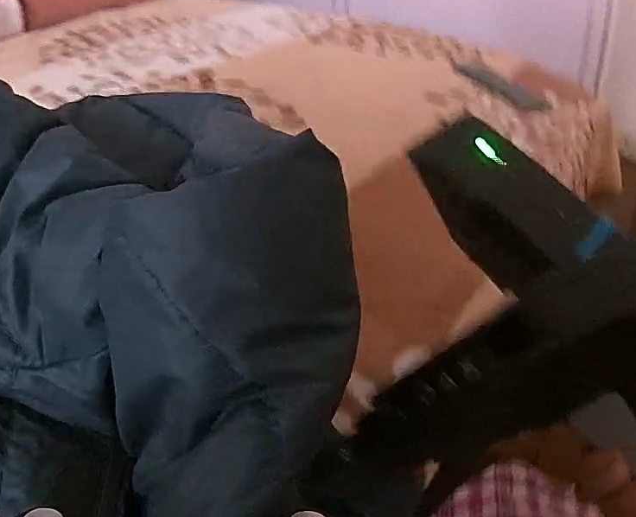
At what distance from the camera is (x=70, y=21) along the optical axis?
1.01 metres

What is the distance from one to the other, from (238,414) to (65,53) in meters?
0.91

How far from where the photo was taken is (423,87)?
0.69 m

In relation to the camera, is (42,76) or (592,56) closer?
(42,76)

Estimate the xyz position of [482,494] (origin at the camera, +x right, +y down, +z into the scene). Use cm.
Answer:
(8.8, 11.2, 23.6)

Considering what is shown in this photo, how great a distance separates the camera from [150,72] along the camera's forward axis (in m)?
0.69

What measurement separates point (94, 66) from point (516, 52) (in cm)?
123.9

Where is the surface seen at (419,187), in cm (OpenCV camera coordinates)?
(9.5, -6.5, 47.7)

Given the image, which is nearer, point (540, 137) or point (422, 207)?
point (422, 207)

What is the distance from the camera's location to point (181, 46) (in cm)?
81.2

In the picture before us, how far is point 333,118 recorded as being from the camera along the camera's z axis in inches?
22.97

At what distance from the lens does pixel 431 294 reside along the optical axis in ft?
1.20

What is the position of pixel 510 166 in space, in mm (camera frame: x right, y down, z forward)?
(75, -35, 191)

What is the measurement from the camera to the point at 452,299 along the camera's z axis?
0.36 meters

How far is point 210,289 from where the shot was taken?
0.325ft

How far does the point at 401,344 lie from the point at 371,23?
83.9 cm

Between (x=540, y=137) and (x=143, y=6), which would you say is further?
(x=143, y=6)

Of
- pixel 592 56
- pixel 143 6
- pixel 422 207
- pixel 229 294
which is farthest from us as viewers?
pixel 592 56

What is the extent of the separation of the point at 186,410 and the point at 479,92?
710 mm

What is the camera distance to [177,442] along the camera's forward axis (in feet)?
0.31

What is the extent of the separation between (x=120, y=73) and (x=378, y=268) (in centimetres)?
52.3

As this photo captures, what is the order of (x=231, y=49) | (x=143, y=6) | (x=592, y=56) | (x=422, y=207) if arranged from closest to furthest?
(x=422, y=207)
(x=231, y=49)
(x=143, y=6)
(x=592, y=56)

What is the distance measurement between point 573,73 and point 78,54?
4.322ft
